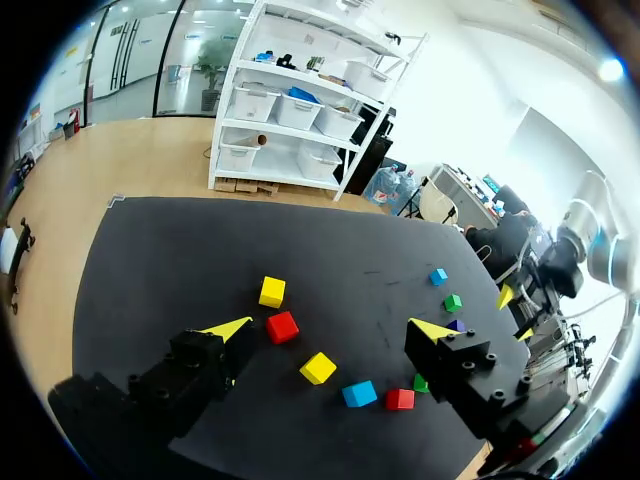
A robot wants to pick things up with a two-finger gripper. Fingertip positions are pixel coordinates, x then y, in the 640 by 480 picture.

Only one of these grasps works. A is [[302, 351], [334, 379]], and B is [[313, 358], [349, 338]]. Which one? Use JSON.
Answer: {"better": "A", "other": "finger_hits_object"}

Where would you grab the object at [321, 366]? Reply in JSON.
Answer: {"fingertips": [[300, 355], [328, 383]]}

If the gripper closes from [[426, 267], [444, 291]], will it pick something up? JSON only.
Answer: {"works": true}

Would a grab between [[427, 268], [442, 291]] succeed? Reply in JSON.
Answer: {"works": true}

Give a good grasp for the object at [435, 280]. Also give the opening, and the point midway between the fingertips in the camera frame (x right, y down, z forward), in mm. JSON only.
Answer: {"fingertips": [[429, 270], [442, 287]], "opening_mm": 57, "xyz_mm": [272, 88, 484]}

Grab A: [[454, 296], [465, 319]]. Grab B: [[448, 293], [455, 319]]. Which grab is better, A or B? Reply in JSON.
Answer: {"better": "B", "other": "misses"}

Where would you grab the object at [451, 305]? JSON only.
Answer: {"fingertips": [[445, 293], [455, 317]]}

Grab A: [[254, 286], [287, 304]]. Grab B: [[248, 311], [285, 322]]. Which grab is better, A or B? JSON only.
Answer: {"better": "A", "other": "misses"}

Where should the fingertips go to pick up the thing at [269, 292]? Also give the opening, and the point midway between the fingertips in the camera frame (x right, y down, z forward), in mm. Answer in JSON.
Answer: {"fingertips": [[253, 291], [287, 299]], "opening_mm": 50, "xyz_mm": [-84, 73, 285]}

